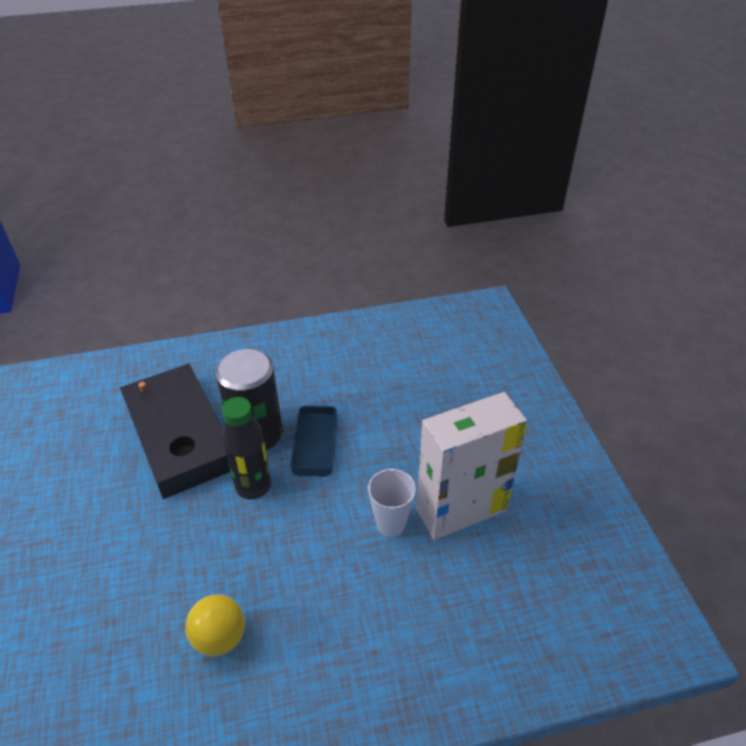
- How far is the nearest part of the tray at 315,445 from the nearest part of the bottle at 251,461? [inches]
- 1 inch
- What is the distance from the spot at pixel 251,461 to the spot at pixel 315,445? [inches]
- 5 inches
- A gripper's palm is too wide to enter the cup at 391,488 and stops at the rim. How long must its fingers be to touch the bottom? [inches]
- 3 inches
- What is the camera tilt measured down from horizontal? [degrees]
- 45°
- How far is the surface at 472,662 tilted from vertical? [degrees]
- 90°
